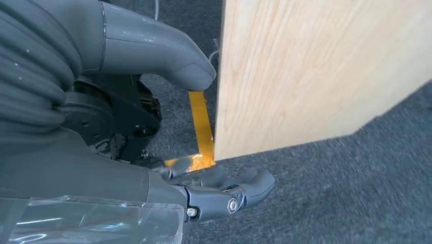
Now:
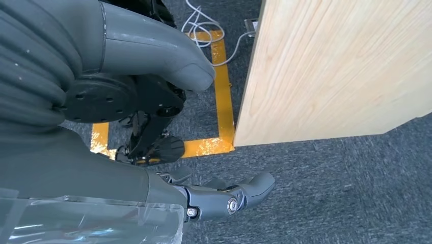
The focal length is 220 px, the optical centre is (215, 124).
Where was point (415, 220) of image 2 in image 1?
[390, 212]
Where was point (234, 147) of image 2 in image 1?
[214, 161]
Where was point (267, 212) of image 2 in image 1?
[253, 222]
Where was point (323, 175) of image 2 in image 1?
[303, 179]
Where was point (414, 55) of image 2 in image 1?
[361, 61]
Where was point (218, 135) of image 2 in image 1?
[198, 151]
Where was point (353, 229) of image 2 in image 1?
[337, 228]
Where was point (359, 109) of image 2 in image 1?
[326, 113]
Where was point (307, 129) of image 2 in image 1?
[282, 137]
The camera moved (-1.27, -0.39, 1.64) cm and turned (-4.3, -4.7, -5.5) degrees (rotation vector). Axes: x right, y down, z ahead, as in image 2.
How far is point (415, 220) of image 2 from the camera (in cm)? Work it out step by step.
Match in image 1: (390, 212)
Lens distortion: small
Corrected for the turn = (390, 212) rotated by (4.3, 4.7, 5.5) degrees = (406, 216)
Disparity in x = 406 - 415 = -9 px, too small to triangulate
Estimated depth: about 69.7 cm
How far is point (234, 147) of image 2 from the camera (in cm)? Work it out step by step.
Match in image 1: (214, 161)
Lens distortion: small
Corrected for the turn = (214, 161) rotated by (4.3, 4.7, 5.5) degrees = (229, 145)
Disparity in x = 229 - 234 = -5 px, too small to triangulate
Estimated depth: about 79.7 cm
